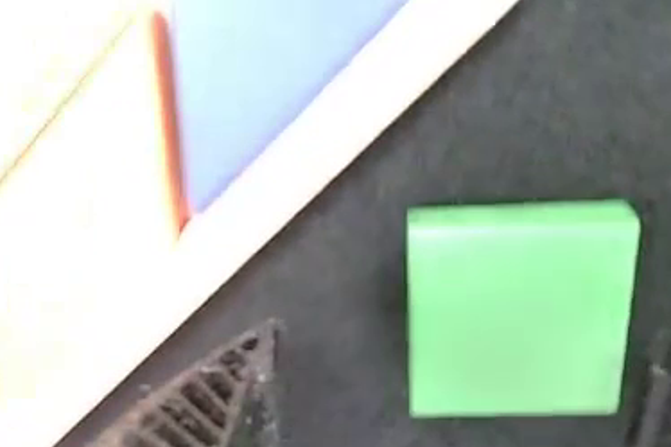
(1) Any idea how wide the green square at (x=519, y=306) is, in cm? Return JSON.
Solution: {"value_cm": 3.4}
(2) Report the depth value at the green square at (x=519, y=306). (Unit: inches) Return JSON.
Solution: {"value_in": 4.9}
